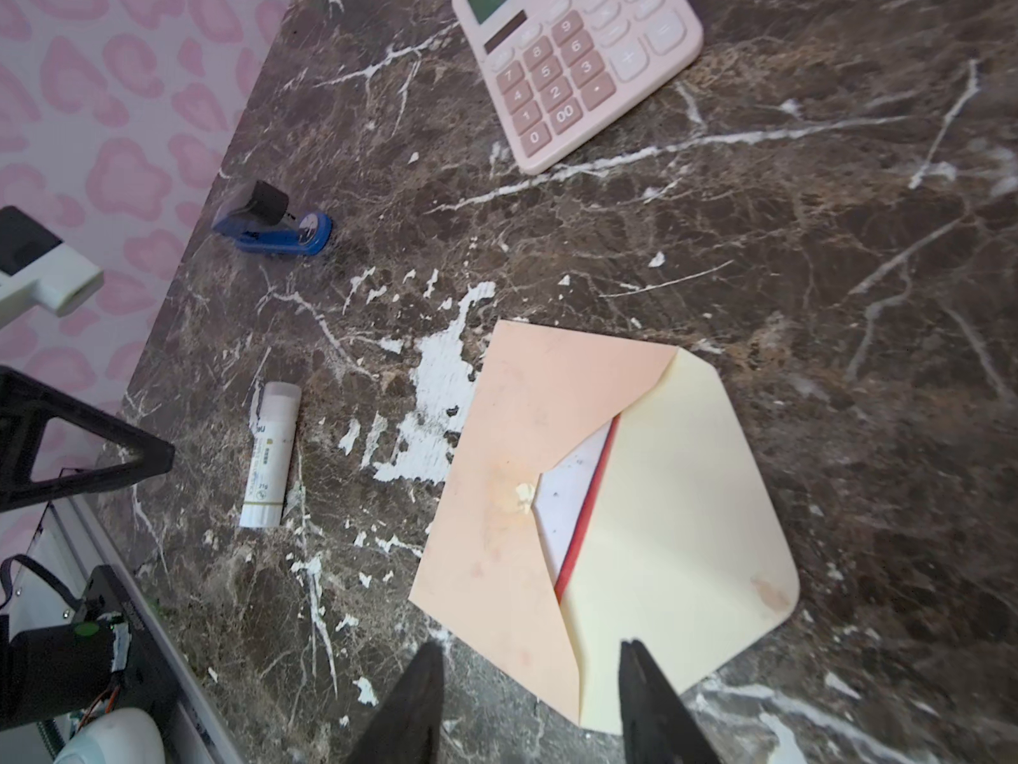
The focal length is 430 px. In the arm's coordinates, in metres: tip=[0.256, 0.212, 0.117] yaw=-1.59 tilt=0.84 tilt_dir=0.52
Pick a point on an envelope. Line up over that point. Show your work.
Envelope: at (681, 571)
Spot straight below the gripper: (648, 558)
Gap right in the image ≈ 0.014 m
Gap up in the image ≈ -0.005 m
Image right, in the arm's axes = (cos(yaw), sin(yaw)) = (cos(-1.59), sin(-1.59)) = (-0.019, -1.000)
Image up, in the arm's axes = (-sin(yaw), cos(yaw)) = (1.000, -0.019)
Move = gap right × image right + gap up × image up = 0.014 × (-0.019, -1.000) + (-0.005) × (1.000, -0.019) = (-0.005, -0.014) m
Target = tip + move = (0.256, 0.212) + (-0.005, -0.014) = (0.251, 0.198) m
Distance to move = √((-0.005)² + (-0.014)²) = 0.015 m
Lined up to begin with (within 0.02 m)? 0.015 < 0.02, so yes
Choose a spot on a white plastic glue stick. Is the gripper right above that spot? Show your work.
White plastic glue stick: at (278, 404)
Spot straight below the gripper: (648, 558)
Gap right in the image ≈ -0.266 m
Gap up in the image ≈ 0.087 m
Image right, in the arm's axes = (cos(yaw), sin(yaw)) = (cos(-1.59), sin(-1.59)) = (-0.019, -1.000)
Image up, in the arm's axes = (-sin(yaw), cos(yaw)) = (1.000, -0.019)
Move = gap right × image right + gap up × image up = -0.266 × (-0.019, -1.000) + 0.087 × (1.000, -0.019) = (0.092, 0.264) m
Target = tip + move = (0.256, 0.212) + (0.092, 0.264) = (0.348, 0.476) m
Distance to move = √(0.092² + 0.264²) = 0.280 m
Lined up (within 0.02 m)? 0.280 ≥ 0.02, so no
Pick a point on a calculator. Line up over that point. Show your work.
Calculator: at (576, 59)
Spot straight below the gripper: (648, 558)
Gap right in the image ≈ -0.024 m
Gap up in the image ≈ 0.264 m
Image right, in the arm's axes = (cos(yaw), sin(yaw)) = (cos(-1.59), sin(-1.59)) = (-0.019, -1.000)
Image up, in the arm's axes = (-sin(yaw), cos(yaw)) = (1.000, -0.019)
Move = gap right × image right + gap up × image up = -0.024 × (-0.019, -1.000) + 0.264 × (1.000, -0.019) = (0.264, 0.019) m
Target = tip + move = (0.256, 0.212) + (0.264, 0.019) = (0.520, 0.231) m
Distance to move = √(0.264² + 0.019²) = 0.265 m
Lined up to begin with (within 0.02 m)? 0.265 ≥ 0.02, so no
